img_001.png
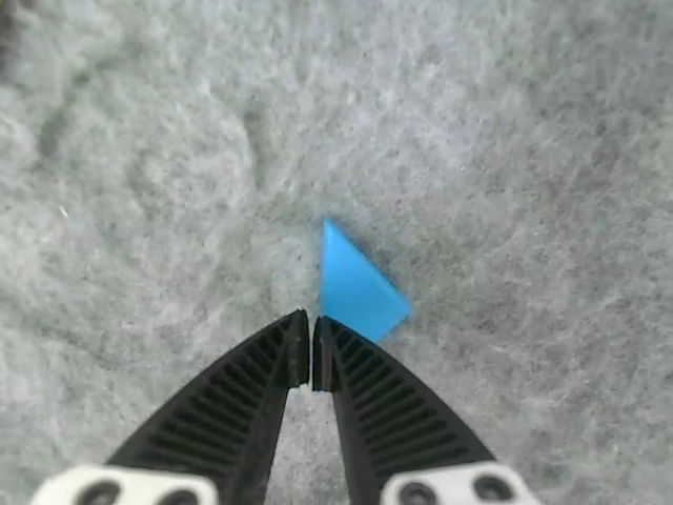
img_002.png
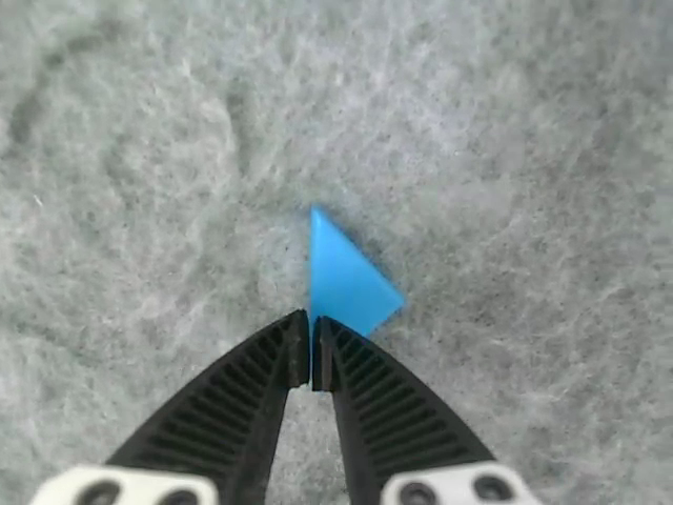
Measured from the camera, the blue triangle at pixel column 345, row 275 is 12.2 centimeters away.
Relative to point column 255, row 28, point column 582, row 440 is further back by 4.1 centimeters.
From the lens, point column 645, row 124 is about 12.6 centimeters away.
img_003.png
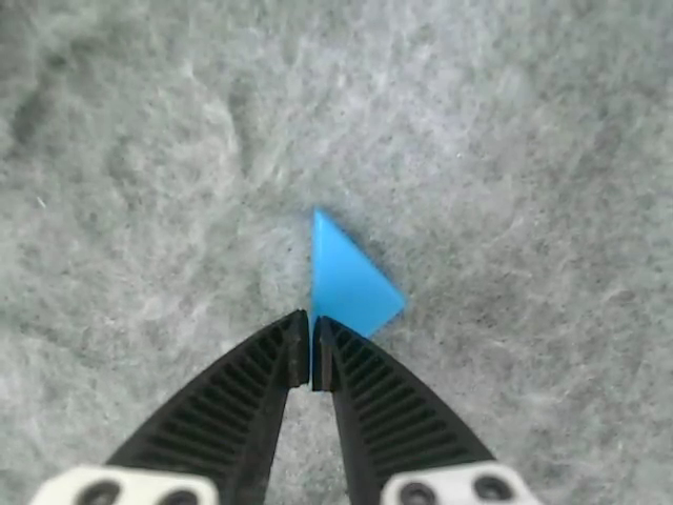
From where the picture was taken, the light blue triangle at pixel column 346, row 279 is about 12.2 centimeters away.
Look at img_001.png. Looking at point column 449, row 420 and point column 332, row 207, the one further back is point column 332, row 207.
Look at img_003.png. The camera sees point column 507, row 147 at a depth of 12.3 centimeters.
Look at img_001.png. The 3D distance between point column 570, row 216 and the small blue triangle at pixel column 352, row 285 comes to 6.5 centimeters.
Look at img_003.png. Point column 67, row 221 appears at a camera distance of 11.7 centimeters.
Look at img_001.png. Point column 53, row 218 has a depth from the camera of 12.1 centimeters.
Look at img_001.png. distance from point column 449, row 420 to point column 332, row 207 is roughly 6.2 centimeters
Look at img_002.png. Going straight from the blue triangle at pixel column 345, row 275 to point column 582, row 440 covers 9.5 centimeters.
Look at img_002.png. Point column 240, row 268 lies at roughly 12.4 centimeters from the camera.
